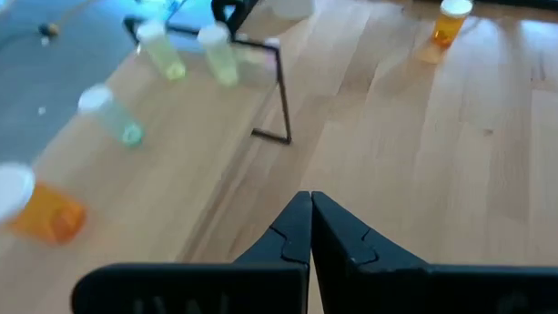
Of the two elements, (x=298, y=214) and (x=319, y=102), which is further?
(x=319, y=102)

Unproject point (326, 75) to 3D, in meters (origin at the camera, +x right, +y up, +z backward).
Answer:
(0.083, 0.142, -0.515)

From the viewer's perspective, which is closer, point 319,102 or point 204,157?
point 204,157

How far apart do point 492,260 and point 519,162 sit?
150 millimetres

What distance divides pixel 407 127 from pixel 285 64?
24.3cm

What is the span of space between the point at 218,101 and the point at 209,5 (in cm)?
45.6

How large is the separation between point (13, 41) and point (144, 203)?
9.158ft

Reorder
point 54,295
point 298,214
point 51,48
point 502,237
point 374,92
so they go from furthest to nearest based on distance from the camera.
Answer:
point 51,48 > point 374,92 > point 502,237 > point 54,295 > point 298,214

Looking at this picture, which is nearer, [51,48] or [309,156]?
[309,156]

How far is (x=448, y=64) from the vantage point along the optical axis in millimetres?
497

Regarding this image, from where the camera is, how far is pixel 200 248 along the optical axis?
0.39 m

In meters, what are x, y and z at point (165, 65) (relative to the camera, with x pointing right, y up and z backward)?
(-0.124, 0.100, -0.320)

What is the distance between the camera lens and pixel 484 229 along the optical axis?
0.36m

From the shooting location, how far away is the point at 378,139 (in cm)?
43.8

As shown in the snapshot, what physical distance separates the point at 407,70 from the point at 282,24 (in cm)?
26.6

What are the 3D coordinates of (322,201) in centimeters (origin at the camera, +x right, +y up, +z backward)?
(1.4, -1.5, -9.6)

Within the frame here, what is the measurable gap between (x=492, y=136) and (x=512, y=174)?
6.1cm

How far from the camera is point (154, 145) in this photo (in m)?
0.29

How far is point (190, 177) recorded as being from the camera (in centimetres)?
27.2

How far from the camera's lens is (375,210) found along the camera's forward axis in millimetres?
385

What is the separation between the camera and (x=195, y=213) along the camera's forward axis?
0.25 metres

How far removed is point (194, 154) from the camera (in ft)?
0.93

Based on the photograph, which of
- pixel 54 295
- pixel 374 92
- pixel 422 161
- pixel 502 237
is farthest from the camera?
pixel 374 92
